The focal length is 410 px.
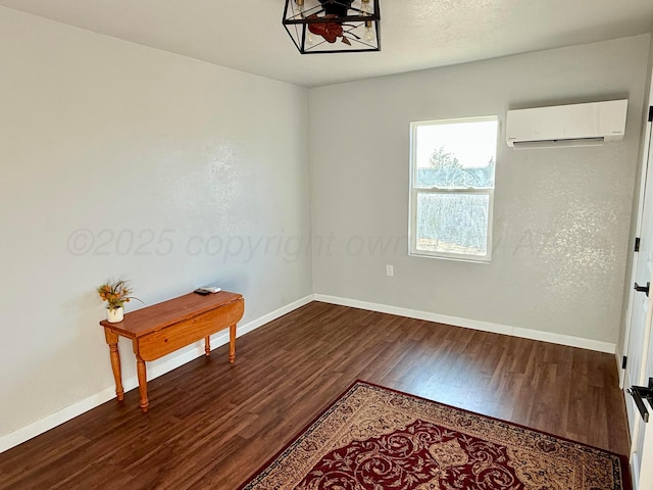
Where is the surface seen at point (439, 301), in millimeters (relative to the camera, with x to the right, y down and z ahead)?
(1160, 583, 4168)

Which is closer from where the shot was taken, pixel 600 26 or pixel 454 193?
pixel 600 26

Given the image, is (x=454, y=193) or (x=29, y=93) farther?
(x=454, y=193)

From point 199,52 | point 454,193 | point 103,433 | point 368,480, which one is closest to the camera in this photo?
point 368,480

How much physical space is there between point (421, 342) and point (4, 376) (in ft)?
10.0

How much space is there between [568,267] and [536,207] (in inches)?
22.7

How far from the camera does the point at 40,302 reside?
2457mm

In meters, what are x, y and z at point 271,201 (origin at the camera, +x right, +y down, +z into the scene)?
(-0.57, -0.45, 4.20)

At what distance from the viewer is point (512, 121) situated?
337 cm

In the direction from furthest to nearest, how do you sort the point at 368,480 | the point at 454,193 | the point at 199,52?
the point at 454,193 → the point at 199,52 → the point at 368,480

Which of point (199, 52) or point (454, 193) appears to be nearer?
point (199, 52)

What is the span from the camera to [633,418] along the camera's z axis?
229cm

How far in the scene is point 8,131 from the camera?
7.41 feet

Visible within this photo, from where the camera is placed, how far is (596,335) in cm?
342

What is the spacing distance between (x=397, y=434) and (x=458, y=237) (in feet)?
7.12

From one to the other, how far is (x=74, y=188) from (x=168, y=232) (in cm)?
76

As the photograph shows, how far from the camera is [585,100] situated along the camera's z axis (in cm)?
319

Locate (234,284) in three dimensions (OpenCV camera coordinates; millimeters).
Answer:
(-873, 371, 3830)

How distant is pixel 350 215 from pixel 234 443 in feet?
9.13

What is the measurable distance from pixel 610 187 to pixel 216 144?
324 cm

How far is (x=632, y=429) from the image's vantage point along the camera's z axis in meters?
2.29

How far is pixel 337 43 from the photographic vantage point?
3.00 metres

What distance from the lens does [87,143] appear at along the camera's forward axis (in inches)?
103
